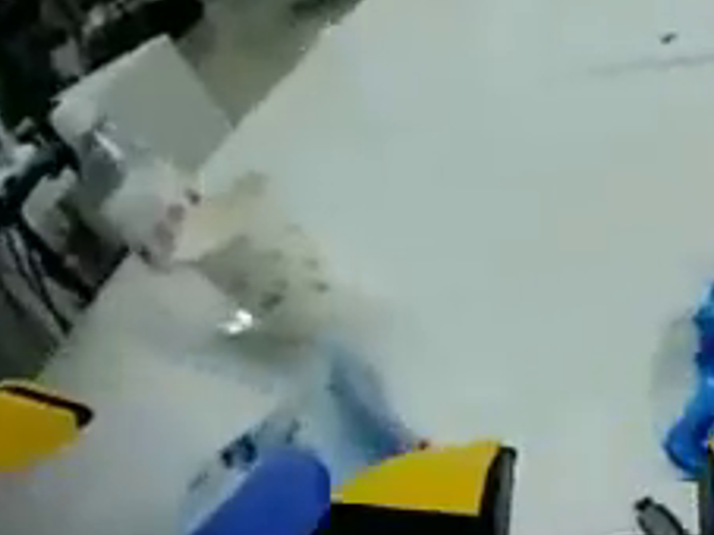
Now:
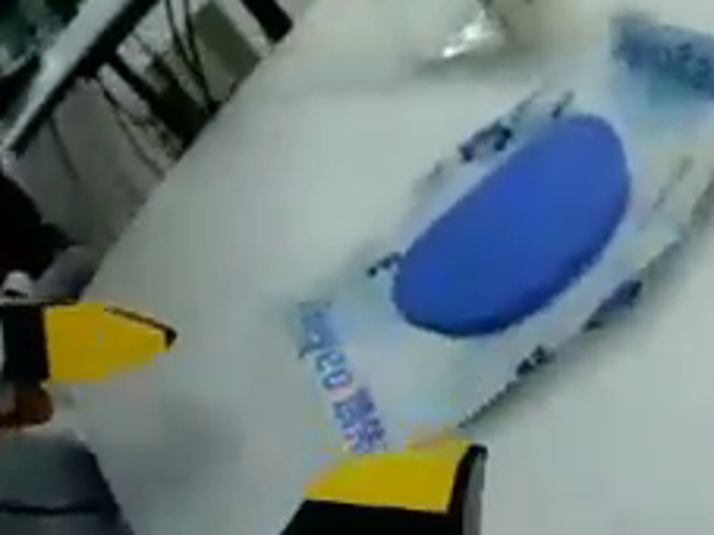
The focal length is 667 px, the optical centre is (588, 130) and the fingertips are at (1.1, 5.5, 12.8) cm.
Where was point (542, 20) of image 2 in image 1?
[289, 325]
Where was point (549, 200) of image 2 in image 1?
[279, 524]
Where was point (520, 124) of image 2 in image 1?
[262, 441]
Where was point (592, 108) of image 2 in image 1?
[315, 440]
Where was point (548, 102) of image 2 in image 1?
[283, 426]
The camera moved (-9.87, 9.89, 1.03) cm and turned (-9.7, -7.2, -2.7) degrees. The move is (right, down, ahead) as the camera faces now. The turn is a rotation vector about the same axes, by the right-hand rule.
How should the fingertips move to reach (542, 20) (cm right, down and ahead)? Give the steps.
Match in image 1: (289, 325)
Lens distortion: too large to triangulate
Estimated depth ≈ 34.6 cm
Right of the camera = (x − centre x) × depth / focal length = (542 − 588) × 34.6 / 667 = -2.4 cm
Down from the camera = (y − centre y) × depth / focal length = (20 − 130) × 34.6 / 667 = -5.7 cm
Offset = (right, down, depth) − fingertips = (-2.4, -5.7, 34.6) − (1.1, 5.5, 12.8) = (-3.5, -11.2, 21.8) cm
Would closing now pinch that exact spot? no
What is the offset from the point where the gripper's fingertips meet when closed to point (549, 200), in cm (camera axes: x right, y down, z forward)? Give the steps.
Match in image 1: (279, 524)
Lens distortion: too large to triangulate
Estimated depth ≈ 25.4 cm
Right of the camera = (x − centre x) × depth / focal length = (549 − 588) × 25.4 / 667 = -1.5 cm
Down from the camera = (y − centre y) × depth / focal length = (200 − 130) × 25.4 / 667 = 2.7 cm
Offset = (right, down, depth) − fingertips = (-1.5, 2.7, 25.4) − (1.1, 5.5, 12.8) = (-2.6, -2.8, 12.6) cm
Would closing now pinch that exact spot? no
